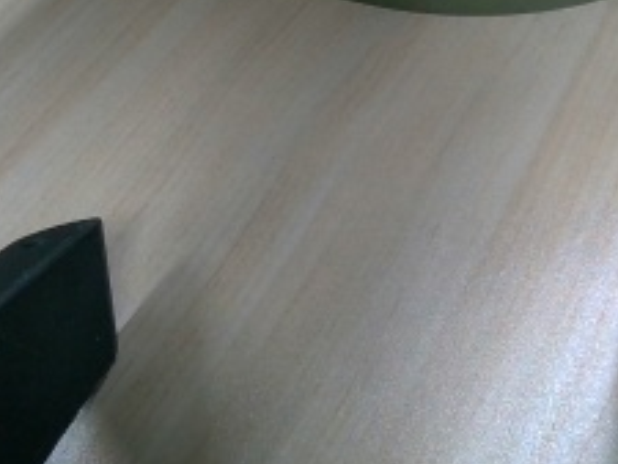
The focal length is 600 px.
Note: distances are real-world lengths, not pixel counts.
As the crow flies, the point at 355,124 to the point at 218,432 is 6 cm.
The distance from the camera to the point at 34,210 comes out to 11 cm.
Judging by eye, the point at 177,75 is 12 cm from the camera.
Of the point at 344,15 and the point at 218,432, the more remote from the camera is the point at 344,15.
